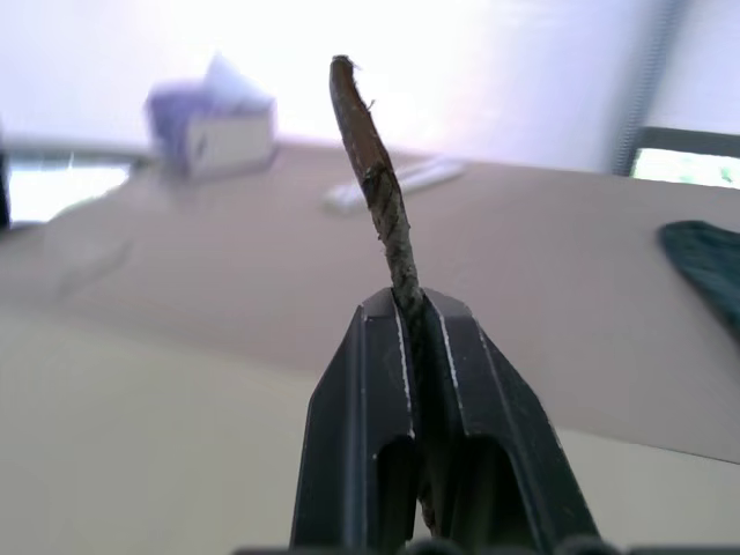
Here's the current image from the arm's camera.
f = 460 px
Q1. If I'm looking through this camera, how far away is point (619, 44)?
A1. Roughly 742 millimetres.

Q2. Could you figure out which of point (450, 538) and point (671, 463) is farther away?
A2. Point (671, 463).

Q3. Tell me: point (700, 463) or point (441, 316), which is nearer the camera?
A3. Point (441, 316).

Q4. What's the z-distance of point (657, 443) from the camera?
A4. Roughly 199 millimetres.

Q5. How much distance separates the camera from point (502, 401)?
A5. Roughly 63 millimetres.

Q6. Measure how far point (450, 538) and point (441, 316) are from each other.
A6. Roughly 33 millimetres.

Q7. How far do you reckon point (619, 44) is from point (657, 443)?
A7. Roughly 765 millimetres.

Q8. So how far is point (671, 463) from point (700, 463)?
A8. Roughly 13 millimetres.

